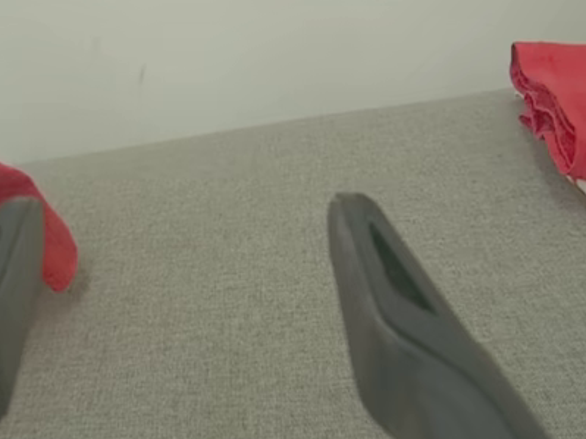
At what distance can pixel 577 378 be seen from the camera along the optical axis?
258 mm

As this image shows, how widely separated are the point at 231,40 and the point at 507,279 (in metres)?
0.379

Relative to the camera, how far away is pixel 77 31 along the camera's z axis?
59.7cm

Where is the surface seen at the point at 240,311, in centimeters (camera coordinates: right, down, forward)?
(-2.2, 3.9, 30.2)

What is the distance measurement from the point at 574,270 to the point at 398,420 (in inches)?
9.50

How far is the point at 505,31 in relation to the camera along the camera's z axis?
0.614 metres

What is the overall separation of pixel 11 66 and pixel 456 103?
384 mm

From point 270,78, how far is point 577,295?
0.389m

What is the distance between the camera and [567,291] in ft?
0.968

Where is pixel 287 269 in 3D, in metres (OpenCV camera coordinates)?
(-0.002, 0.022, 0.323)

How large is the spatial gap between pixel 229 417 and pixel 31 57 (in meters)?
0.460

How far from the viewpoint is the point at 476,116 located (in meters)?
0.445

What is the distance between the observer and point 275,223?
0.357 metres

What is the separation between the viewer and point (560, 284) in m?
0.298

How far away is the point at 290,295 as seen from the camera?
30.7 centimetres

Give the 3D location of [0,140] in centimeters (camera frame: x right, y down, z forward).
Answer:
(-27.2, -7.5, 64.4)

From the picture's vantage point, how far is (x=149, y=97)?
63.0cm

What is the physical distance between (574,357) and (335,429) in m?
0.090
